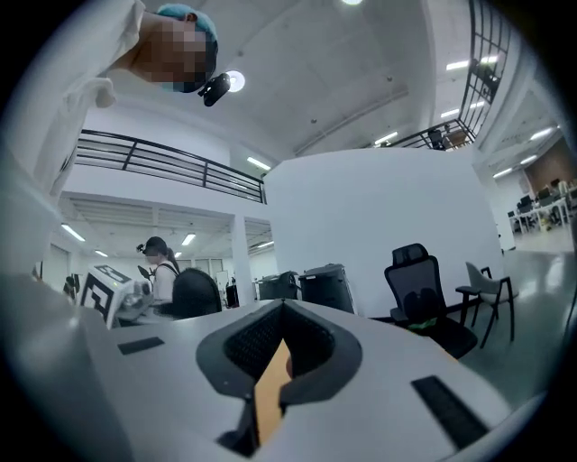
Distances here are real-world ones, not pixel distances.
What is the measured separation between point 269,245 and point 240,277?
2710 mm

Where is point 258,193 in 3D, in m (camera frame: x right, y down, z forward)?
(-0.762, -0.957, 3.400)

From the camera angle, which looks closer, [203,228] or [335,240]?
[335,240]

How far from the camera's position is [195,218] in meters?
2.602

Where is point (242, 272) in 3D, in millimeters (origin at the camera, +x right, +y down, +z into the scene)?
(-814, 752, 2297)

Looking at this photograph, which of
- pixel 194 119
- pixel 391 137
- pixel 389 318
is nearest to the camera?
pixel 389 318

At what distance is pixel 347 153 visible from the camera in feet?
7.072

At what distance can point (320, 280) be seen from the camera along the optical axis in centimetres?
153.8

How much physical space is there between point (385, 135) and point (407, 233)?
5.472 m

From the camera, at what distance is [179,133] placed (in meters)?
2.220

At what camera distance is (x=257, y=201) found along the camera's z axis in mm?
3097

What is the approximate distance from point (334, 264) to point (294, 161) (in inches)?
93.49

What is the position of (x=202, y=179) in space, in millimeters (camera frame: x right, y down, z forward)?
(-1669, -1008, 2318)

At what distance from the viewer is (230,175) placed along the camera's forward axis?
2.821m

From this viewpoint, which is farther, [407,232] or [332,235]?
[332,235]

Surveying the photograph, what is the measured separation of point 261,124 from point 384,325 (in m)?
5.139

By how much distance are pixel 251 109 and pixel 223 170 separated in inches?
88.04

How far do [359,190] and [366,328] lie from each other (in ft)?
7.537

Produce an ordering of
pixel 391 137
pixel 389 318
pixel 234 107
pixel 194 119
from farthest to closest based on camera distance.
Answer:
pixel 391 137 > pixel 234 107 > pixel 194 119 > pixel 389 318

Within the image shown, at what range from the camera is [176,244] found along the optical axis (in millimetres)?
3557

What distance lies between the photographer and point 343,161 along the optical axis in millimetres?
2189

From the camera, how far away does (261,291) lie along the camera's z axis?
204.5cm

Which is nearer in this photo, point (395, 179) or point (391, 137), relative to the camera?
point (395, 179)
